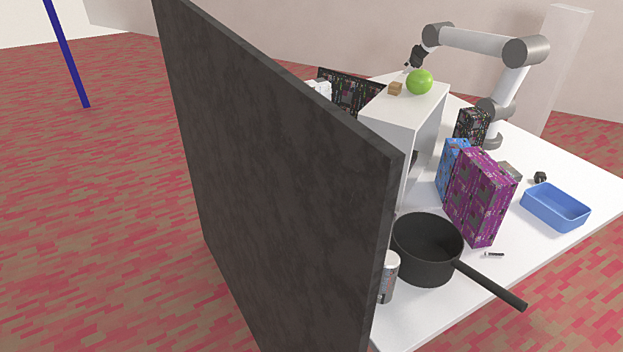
Given the box at (478, 196) and the tray at (557, 204), the farther one from the lens is the tray.
Given point (546, 235) and point (318, 97), the farther one from the lens is point (546, 235).
Given point (524, 180) and the pot at (437, 246), the farther one from the lens is point (524, 180).
